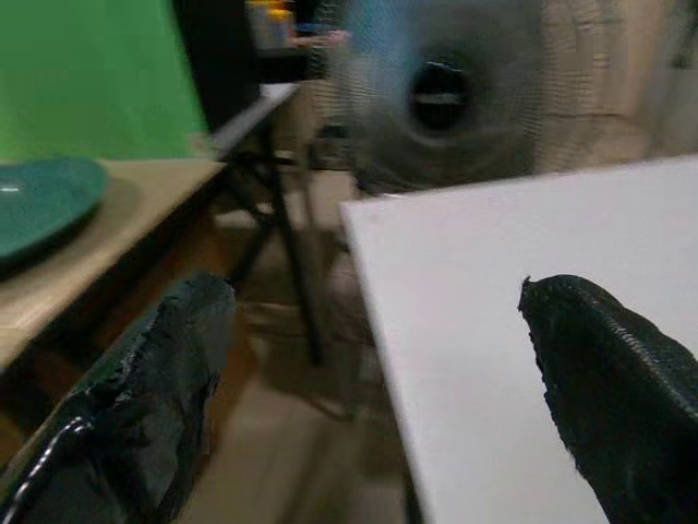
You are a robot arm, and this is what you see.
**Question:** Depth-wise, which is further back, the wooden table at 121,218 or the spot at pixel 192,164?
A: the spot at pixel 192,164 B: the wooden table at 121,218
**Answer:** A

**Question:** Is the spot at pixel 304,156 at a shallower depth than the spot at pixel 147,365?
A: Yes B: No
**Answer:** B

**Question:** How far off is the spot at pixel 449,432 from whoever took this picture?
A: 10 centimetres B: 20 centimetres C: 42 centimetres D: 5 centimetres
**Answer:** B

